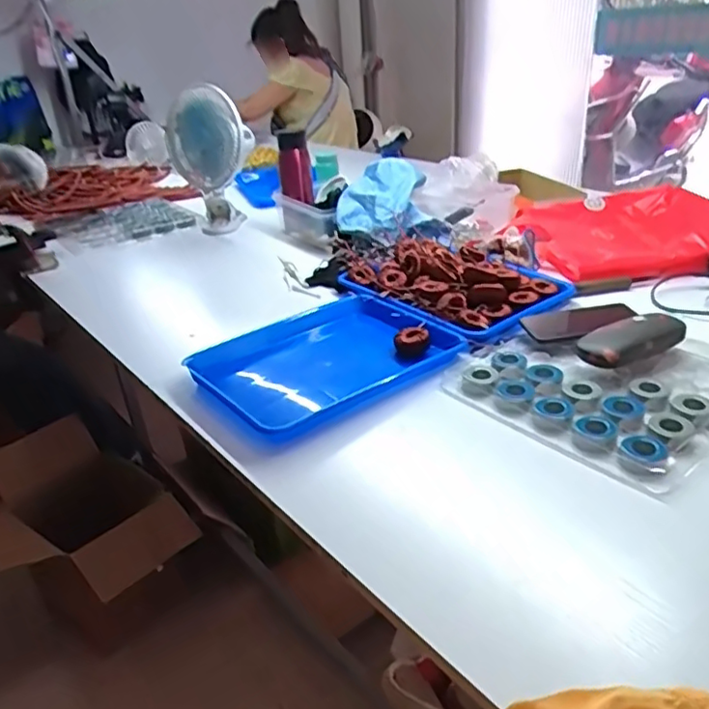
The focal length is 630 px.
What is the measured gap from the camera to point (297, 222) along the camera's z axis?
4.390ft

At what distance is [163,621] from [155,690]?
0.436ft

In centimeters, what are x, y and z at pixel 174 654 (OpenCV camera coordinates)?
(-38.4, 63.9, 134.6)

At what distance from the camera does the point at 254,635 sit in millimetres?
1351

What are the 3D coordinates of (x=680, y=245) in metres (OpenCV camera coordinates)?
(0.552, -0.184, 1.070)

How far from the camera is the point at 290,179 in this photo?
55.09 inches

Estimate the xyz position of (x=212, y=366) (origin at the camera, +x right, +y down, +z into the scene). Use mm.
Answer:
(-193, 17, 864)

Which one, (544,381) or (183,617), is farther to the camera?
(183,617)

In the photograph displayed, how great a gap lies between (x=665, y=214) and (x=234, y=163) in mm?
889

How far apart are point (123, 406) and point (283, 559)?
55.0cm

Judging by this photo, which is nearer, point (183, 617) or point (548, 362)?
point (548, 362)

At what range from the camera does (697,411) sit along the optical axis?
70.2 centimetres

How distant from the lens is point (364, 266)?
1.06 metres

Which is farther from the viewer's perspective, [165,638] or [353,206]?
[165,638]

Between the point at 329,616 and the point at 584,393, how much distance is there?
847 mm

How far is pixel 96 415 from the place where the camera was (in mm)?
1585

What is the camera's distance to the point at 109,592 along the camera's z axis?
1190 mm

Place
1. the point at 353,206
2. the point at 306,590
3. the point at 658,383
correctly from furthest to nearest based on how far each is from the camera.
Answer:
the point at 306,590, the point at 353,206, the point at 658,383

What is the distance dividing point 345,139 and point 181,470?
1752 millimetres

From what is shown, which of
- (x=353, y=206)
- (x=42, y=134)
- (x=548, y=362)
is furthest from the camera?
(x=42, y=134)

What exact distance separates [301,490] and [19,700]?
39.83 inches

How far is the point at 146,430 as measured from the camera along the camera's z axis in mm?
1634

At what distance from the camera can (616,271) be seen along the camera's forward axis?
103.4cm
